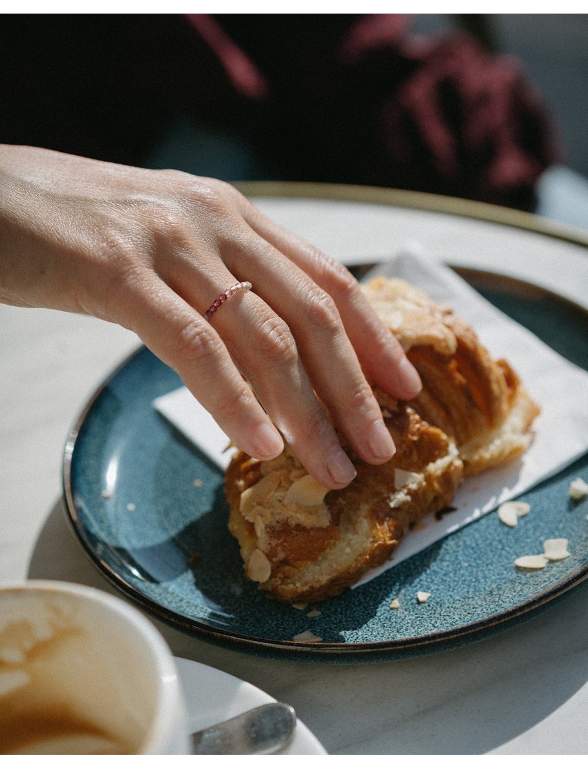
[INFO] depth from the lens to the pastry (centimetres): 40
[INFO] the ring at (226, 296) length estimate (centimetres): 2
